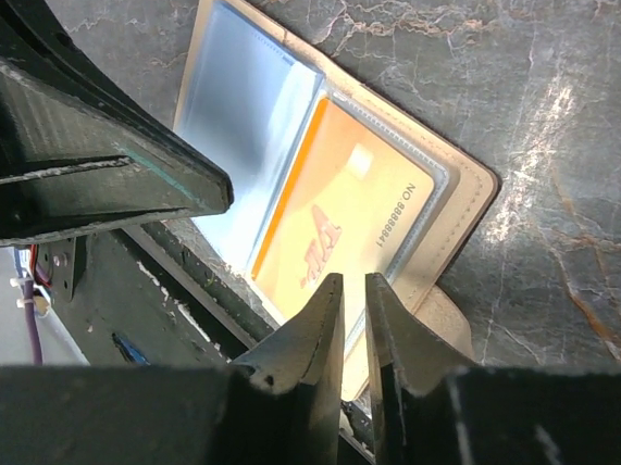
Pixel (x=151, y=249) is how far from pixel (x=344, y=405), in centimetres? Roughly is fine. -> 16 cm
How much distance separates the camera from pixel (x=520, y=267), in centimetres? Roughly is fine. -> 13 cm
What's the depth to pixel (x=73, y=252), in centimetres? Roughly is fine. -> 35 cm
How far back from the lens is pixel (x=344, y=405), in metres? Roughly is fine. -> 0.21 m
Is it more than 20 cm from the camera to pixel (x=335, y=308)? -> nope
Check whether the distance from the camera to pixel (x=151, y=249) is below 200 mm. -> nope
